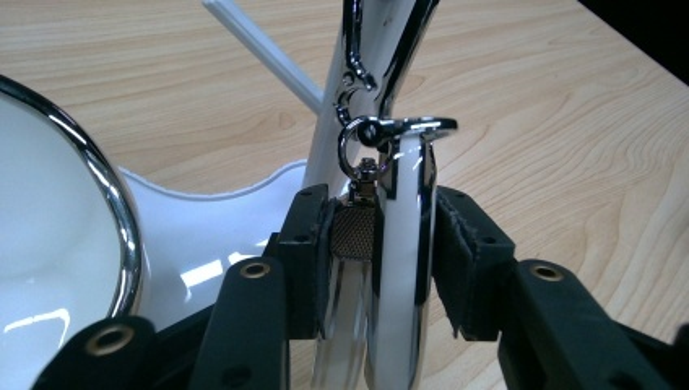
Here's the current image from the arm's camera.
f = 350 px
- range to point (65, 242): 14 centimetres
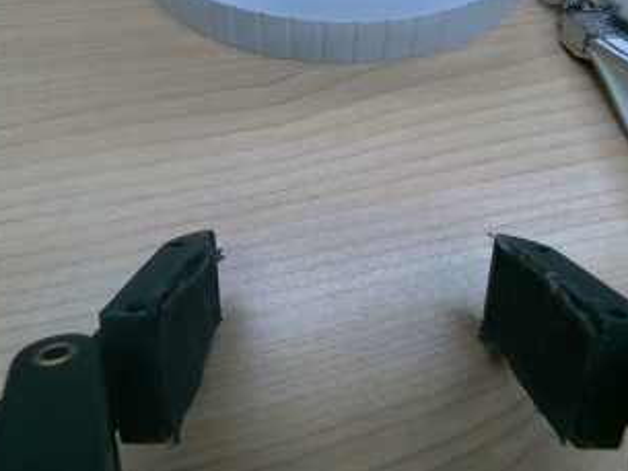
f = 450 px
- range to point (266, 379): 10 centimetres
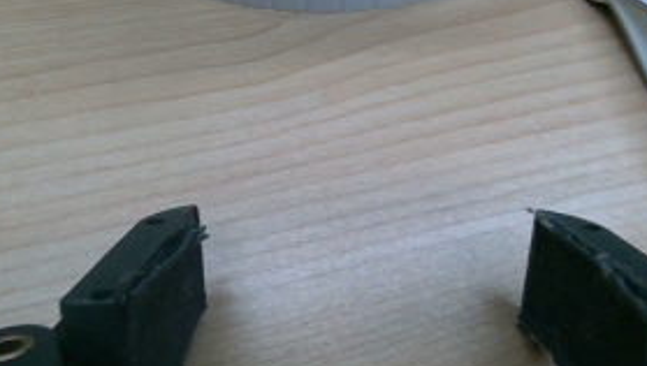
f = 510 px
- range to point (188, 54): 14 centimetres
